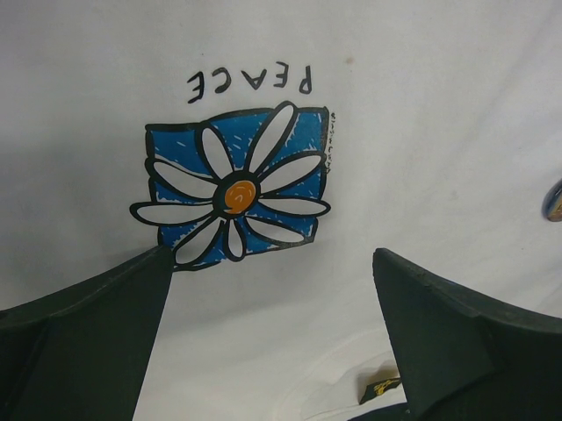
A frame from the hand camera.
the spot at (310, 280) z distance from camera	18.6cm.
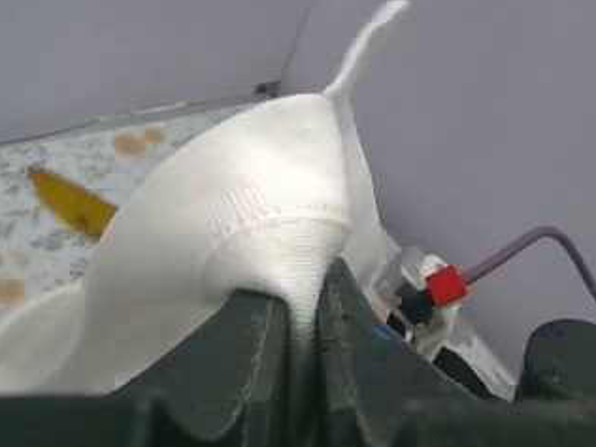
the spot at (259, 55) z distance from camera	102.4cm.
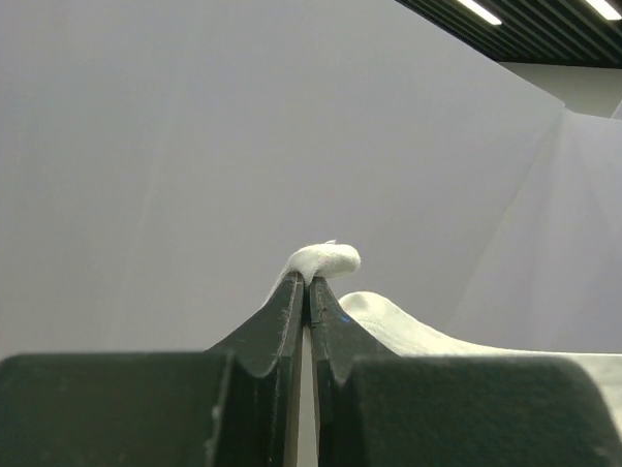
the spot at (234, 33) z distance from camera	64.1cm.
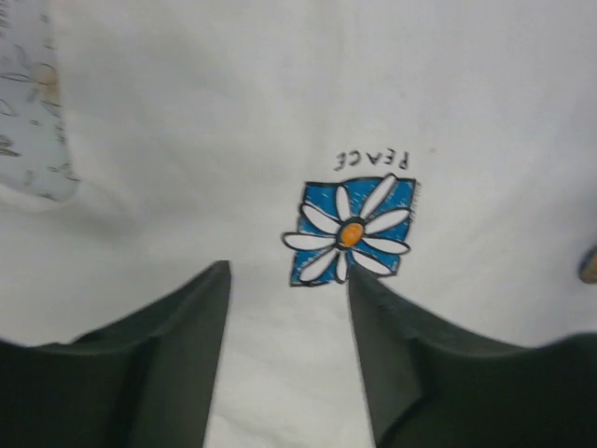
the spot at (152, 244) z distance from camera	19.2cm.
